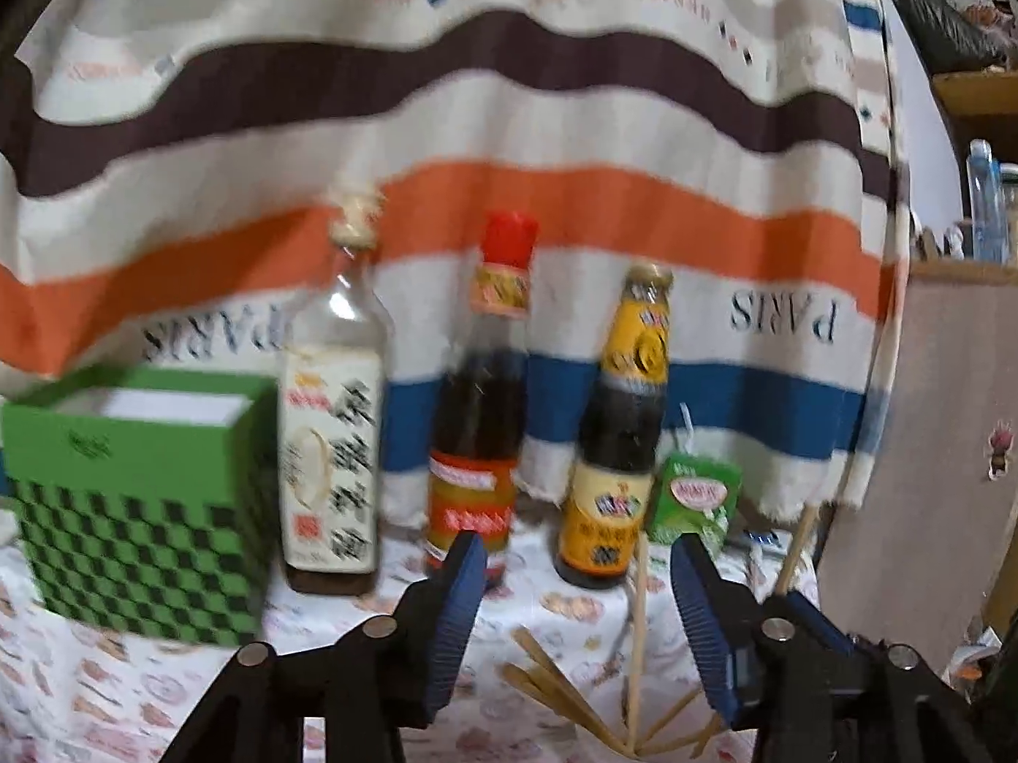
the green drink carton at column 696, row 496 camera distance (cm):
36
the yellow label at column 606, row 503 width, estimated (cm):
6
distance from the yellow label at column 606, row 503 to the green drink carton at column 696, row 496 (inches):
4
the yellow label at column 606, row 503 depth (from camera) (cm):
32
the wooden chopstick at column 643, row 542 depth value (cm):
33
